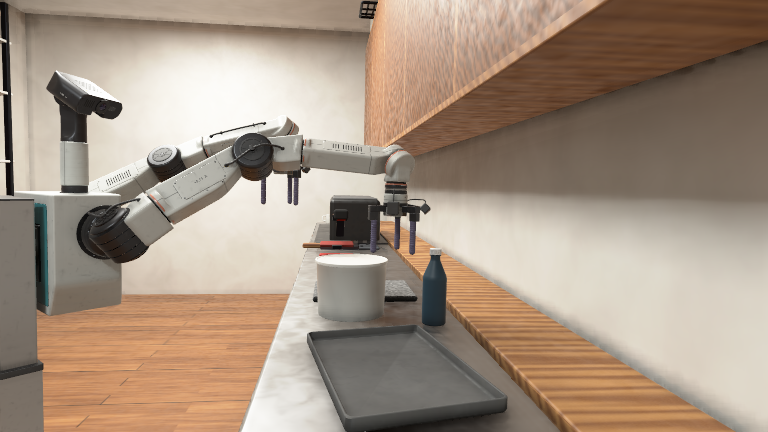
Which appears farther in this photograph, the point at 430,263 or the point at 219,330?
the point at 219,330

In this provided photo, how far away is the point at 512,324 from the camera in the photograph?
1.32 meters

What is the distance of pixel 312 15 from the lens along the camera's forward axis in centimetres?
502.9

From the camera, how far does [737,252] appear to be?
2.581ft

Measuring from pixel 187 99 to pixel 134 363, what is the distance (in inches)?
123.05

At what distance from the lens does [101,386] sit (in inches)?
118.95

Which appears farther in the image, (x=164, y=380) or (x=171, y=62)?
(x=171, y=62)

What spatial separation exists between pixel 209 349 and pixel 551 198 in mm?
3153

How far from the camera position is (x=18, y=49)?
503.9 centimetres

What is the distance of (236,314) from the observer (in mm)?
4723

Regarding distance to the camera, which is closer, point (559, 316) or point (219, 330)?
point (559, 316)

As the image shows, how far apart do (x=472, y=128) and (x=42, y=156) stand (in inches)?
210.88

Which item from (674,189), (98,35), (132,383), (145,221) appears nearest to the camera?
(674,189)

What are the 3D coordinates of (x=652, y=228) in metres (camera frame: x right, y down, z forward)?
(0.565, 0.026, 0.995)

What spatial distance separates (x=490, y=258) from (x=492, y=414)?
120.3cm

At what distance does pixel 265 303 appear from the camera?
5.17 meters

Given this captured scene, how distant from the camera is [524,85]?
41.79 inches

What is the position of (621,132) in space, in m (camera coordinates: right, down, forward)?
(0.555, -0.195, 1.106)

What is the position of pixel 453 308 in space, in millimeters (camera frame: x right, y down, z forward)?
(222, 295, 1510)

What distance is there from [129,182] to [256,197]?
13.535ft

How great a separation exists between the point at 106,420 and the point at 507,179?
2.49 meters

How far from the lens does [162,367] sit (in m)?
3.35

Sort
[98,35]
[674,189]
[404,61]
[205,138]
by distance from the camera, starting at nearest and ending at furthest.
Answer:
[674,189], [205,138], [404,61], [98,35]
